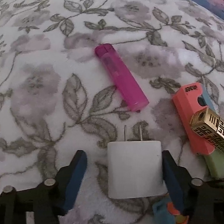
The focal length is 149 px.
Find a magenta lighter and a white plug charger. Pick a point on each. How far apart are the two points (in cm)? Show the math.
Magenta lighter: pixel (121, 77), depth ≈ 14.1 cm
White plug charger: pixel (136, 170), depth ≈ 10.0 cm
Gap in the image plane ≈ 7.7 cm
Depth gap = 14.1 − 10.0 = 4.1 cm
Straight-line distance = √(gap in the image plane² + depth gap²) = √(7.7² + 4.1²) = 8.7 cm
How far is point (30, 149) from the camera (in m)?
0.118
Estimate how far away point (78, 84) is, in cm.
14.3
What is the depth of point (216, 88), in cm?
16.1
